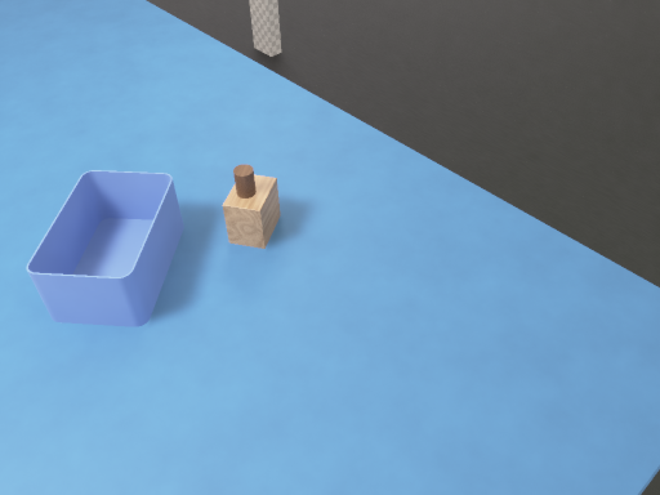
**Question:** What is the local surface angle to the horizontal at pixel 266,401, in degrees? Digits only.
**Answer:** 0

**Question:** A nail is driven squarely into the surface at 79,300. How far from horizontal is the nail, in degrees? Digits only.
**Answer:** 0

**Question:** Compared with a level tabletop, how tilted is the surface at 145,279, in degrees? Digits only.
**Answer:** 90

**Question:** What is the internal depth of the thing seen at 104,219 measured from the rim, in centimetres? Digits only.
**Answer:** 7.8

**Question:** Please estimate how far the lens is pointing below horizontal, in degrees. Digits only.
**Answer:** 44

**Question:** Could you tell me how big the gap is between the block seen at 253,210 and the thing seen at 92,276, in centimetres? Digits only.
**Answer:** 6.5

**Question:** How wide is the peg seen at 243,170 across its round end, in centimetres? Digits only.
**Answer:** 2.4

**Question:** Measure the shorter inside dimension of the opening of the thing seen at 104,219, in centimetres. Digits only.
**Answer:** 11.2

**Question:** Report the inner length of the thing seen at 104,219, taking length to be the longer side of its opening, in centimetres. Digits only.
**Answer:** 17.4

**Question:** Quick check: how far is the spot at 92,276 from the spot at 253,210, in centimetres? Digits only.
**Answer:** 19.7

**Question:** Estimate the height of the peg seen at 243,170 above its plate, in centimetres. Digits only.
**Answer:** 3.4

